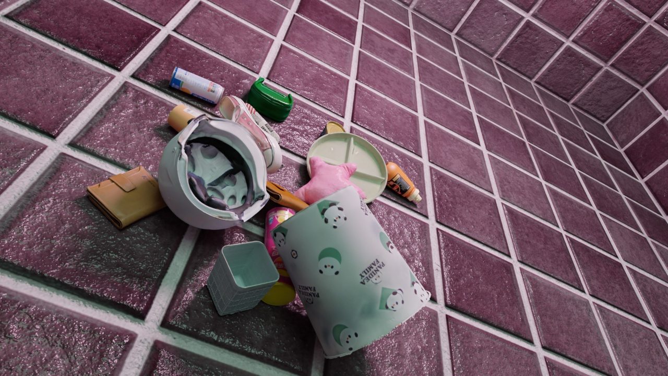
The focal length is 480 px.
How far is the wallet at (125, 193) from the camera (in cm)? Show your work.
Opposite edges: (95, 206), (156, 179)
True span parallel to the image plane ≈ 13.1 cm
Apparent span = √((156 − 95)² + (206 − 179)²) = 67 px
Depth = focal length × true span / apparent span = 480 × 13.1 / 67 = 93.9 cm
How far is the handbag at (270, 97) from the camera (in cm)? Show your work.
Opposite edges: (250, 88), (290, 112)
True span parallel to the image plane ≈ 13.5 cm
Apparent span = √((290 − 250)² + (112 − 88)²) = 47 px
Depth = focal length × true span / apparent span = 480 × 13.5 / 47 = 137.9 cm
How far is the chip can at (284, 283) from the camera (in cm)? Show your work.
Opposite edges: (281, 206), (279, 305)
True span parallel to the image plane ≈ 20.7 cm
Apparent span = √((281 − 279)² + (305 − 206)²) = 99 px
Depth = focal length × true span / apparent span = 480 × 20.7 / 99 = 100.4 cm
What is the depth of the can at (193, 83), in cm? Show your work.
Opposite edges: (171, 76), (221, 96)
True span parallel to the image plane ≈ 14.3 cm
Apparent span = √((221 − 171)² + (96 − 76)²) = 54 px
Depth = focal length × true span / apparent span = 480 × 14.3 / 54 = 127.1 cm
